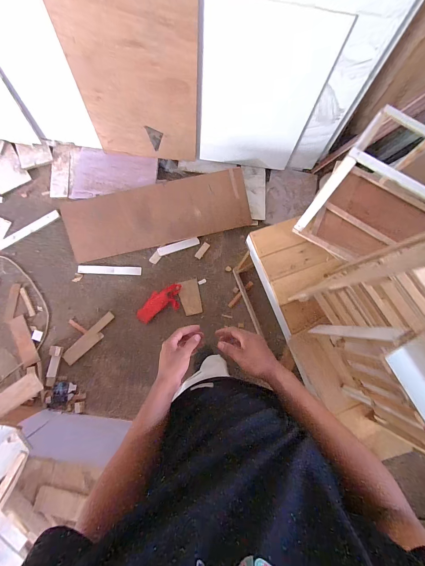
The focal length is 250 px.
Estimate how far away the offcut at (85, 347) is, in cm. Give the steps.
Edges: (66, 363), (100, 332)
Real span ≈ 24.3 cm
Span in pixels = √((100 − 66)² + (363 − 332)²) = 46 px
Distance from the camera = focal length × real span ÷ span in pixels = 250 × 24.3 ÷ 46 = 132.1 cm
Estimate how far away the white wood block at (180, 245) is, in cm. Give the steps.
Edges: (157, 253), (199, 240)
Real span ≈ 24.7 cm
Span in pixels = √((199 − 157)² + (253 − 240)²) = 44 px
Distance from the camera = focal length × real span ÷ span in pixels = 250 × 24.7 ÷ 44 = 140.3 cm
